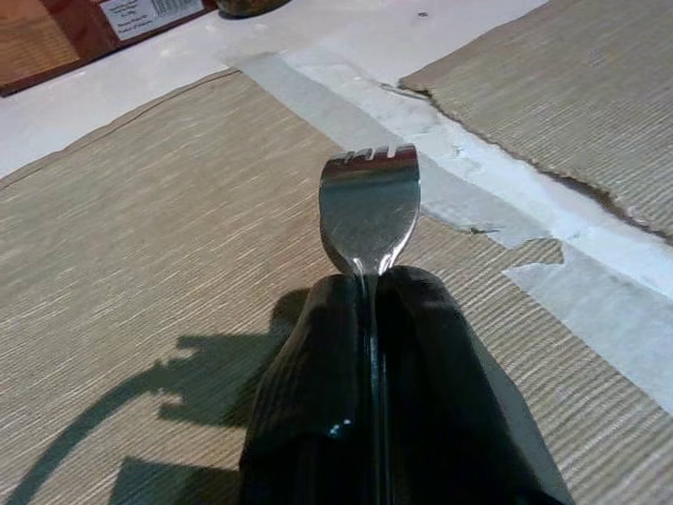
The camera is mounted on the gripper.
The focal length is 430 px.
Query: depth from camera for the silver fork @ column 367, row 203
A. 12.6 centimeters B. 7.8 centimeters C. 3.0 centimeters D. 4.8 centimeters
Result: A.
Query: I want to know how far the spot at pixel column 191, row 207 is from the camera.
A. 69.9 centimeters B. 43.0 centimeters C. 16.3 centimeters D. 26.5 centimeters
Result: C.
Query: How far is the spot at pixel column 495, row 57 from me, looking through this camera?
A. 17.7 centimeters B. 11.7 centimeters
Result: A.
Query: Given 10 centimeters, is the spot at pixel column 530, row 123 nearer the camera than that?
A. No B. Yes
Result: A.
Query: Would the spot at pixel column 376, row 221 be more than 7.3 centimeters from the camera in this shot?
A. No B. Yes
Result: B.
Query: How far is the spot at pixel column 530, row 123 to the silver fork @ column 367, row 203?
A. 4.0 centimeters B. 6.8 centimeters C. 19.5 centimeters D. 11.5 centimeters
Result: B.
